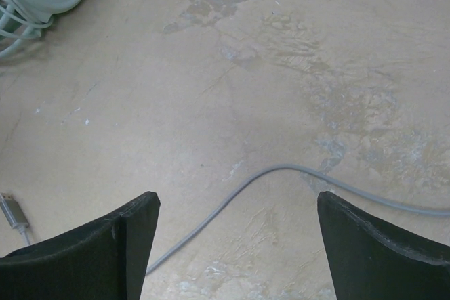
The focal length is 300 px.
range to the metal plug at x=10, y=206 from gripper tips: 31.6 cm
